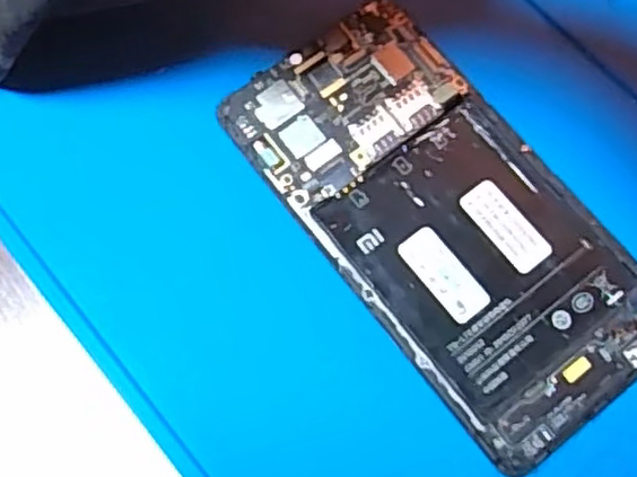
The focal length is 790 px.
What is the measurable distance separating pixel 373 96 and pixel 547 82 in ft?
0.200

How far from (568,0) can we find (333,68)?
0.087 metres

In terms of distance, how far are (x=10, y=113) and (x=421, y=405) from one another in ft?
0.543

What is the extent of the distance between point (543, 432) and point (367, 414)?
0.166 feet

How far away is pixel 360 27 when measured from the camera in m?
0.263

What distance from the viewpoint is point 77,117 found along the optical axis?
0.266 metres

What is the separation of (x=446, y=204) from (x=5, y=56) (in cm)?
14.3

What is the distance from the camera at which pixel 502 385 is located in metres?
0.227

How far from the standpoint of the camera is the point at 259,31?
273 millimetres

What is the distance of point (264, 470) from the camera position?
0.226 metres

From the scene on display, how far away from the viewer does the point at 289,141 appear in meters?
0.250

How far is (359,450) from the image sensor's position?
0.743ft

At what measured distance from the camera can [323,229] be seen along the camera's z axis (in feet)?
0.799

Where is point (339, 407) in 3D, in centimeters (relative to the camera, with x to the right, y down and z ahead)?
(0.6, 4.9, 22.9)

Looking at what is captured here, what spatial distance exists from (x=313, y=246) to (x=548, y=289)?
7.3 cm

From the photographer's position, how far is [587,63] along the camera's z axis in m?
0.261

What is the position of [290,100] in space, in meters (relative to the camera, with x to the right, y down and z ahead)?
(-0.009, -0.045, 0.256)

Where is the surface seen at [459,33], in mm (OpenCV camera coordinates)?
(49, -71, 270)
